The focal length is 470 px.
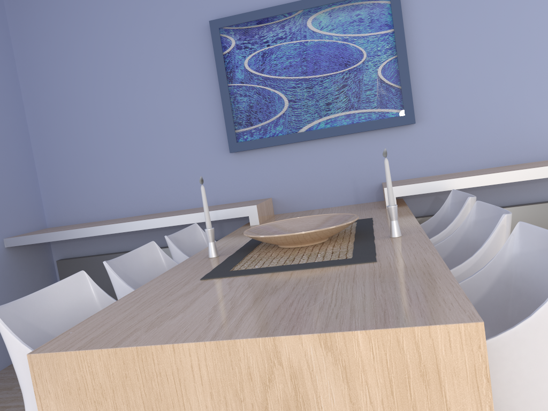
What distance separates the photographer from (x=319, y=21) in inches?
121

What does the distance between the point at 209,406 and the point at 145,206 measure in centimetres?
268

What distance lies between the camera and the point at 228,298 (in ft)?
4.34

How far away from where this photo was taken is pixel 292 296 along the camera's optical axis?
1249mm

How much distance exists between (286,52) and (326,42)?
27cm

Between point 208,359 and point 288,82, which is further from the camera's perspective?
point 288,82

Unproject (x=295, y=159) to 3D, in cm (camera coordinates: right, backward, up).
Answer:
(15, -328, 32)

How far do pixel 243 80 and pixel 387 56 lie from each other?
0.96 m

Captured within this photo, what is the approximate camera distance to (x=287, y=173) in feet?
10.8

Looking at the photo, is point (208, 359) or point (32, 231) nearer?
point (208, 359)

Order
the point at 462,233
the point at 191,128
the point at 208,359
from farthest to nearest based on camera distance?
1. the point at 191,128
2. the point at 462,233
3. the point at 208,359

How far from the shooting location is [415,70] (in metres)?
3.06

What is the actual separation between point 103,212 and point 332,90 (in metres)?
1.94

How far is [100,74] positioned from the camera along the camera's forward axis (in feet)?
11.5

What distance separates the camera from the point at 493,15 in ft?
9.63

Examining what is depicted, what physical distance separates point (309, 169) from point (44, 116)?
6.81 feet

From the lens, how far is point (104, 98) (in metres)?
3.51

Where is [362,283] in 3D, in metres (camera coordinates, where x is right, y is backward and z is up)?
(0.24, -1.28, -0.21)

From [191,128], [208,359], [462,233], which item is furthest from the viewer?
[191,128]

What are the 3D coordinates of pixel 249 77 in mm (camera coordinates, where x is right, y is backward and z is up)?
(-165, -3212, 864)

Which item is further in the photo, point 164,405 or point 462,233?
point 462,233

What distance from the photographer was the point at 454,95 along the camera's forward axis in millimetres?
3034

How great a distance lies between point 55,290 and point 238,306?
0.77 meters
